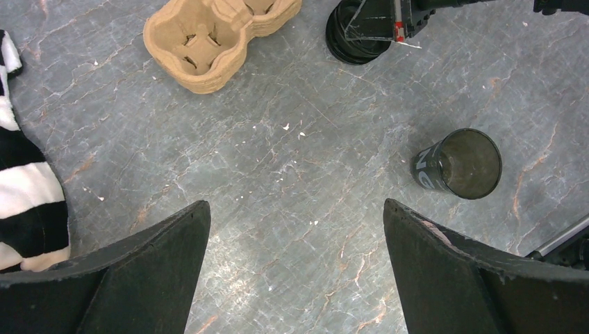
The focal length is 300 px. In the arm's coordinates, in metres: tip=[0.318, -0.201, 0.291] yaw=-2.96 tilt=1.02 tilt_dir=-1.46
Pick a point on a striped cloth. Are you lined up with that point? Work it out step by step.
Striped cloth: at (33, 208)
Going straight down, the gripper lands at: (274, 207)
Offset right in the image ~ -0.282 m
Offset up in the image ~ 0.000 m
Image right, in the arm's axes = (cos(yaw), sin(yaw)) = (cos(-2.96), sin(-2.96)) = (-0.984, -0.181)
Image up, in the arm's axes = (-sin(yaw), cos(yaw)) = (0.181, -0.984)
Move = offset right * image right + offset up * image up = -0.282 * (-0.984, -0.181) + 0.000 * (0.181, -0.984) = (0.277, 0.051) m
Goal = tip + move = (0.318, -0.201) + (0.277, 0.051) = (0.595, -0.150) m
Length of the move = sqrt(0.277**2 + 0.051**2) = 0.282 m
Lined up (within 0.02 m)? 0.282 >= 0.02, so no
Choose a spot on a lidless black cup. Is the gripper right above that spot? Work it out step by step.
Lidless black cup: at (457, 167)
Going straight down, the gripper lands at: (274, 207)
Offset right in the image ~ 0.264 m
Offset up in the image ~ 0.055 m
Image right, in the arm's axes = (cos(yaw), sin(yaw)) = (cos(-2.96), sin(-2.96)) = (-0.984, -0.181)
Image up, in the arm's axes = (-sin(yaw), cos(yaw)) = (0.181, -0.984)
Move = offset right * image right + offset up * image up = 0.264 * (-0.984, -0.181) + 0.055 * (0.181, -0.984) = (-0.250, -0.102) m
Goal = tip + move = (0.318, -0.201) + (-0.250, -0.102) = (0.068, -0.303) m
Length of the move = sqrt((-0.250)**2 + (-0.102)**2) = 0.270 m
Lined up (within 0.02 m)? 0.270 >= 0.02, so no
